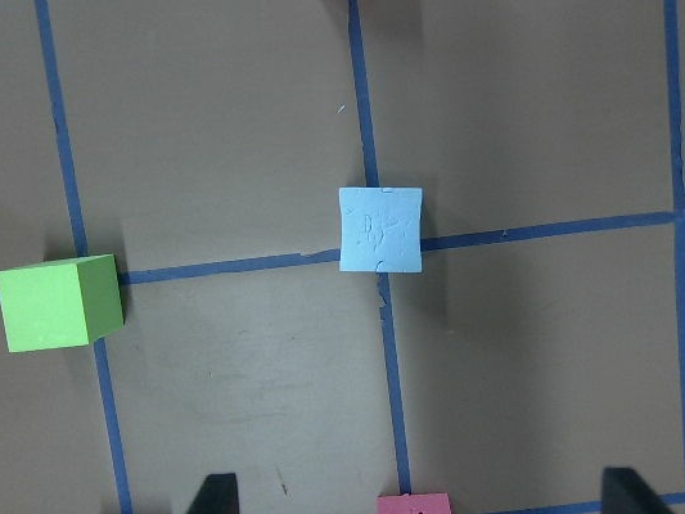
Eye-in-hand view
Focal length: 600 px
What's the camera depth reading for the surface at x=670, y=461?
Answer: 485 millimetres
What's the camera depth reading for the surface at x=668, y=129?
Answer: 459 millimetres
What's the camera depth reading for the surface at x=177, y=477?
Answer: 515 millimetres
